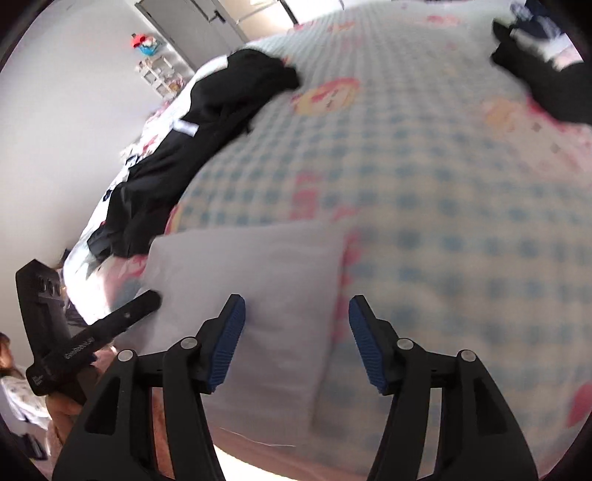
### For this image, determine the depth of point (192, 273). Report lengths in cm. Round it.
18 cm.

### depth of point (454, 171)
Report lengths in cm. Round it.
14 cm.

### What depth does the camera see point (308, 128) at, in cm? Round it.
25 cm.

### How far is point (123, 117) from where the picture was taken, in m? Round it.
1.46 m.

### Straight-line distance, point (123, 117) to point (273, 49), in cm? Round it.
182 cm.

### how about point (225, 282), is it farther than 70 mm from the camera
Yes.

